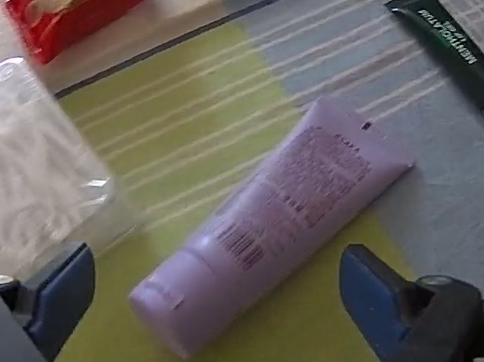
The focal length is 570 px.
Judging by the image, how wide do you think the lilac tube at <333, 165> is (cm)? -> About 3.2 cm
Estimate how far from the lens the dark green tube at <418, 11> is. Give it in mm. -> About 240 mm
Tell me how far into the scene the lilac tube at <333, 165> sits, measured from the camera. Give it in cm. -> About 19.7 cm
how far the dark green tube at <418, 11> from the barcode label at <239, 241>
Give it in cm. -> About 13.7 cm
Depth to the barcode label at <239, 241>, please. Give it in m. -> About 0.172 m
